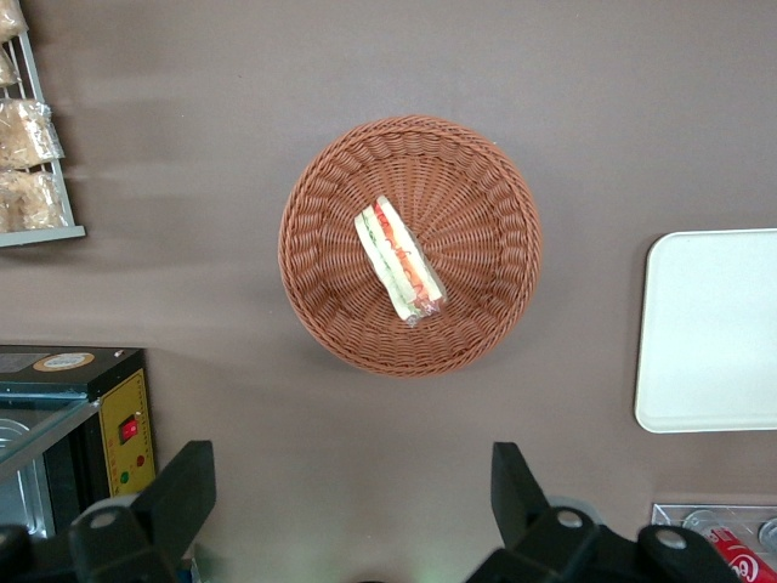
**Is the round reddish-brown basket at pixel (486, 328) more than 40 cm wide, edge to edge? Yes or no?**
No.

**Sanity check: how long is the sandwich at pixel (398, 261) really? A rough figure will do.**
14 cm.

**Is the breadth of the sandwich at pixel (398, 261) smaller than 2.3 cm? Yes or no?**
No.

**The cream tray at pixel (709, 328) from the round reddish-brown basket at pixel (486, 328), distance? A rough figure will do.**
29 cm.

**Can you tell me whether the sandwich at pixel (398, 261) or the red button at pixel (126, 428) is closer to the camera?**
The sandwich.

**Looking at this photo, what's the depth of the cream tray at pixel (709, 328)? A rough figure will do.**
59 cm.

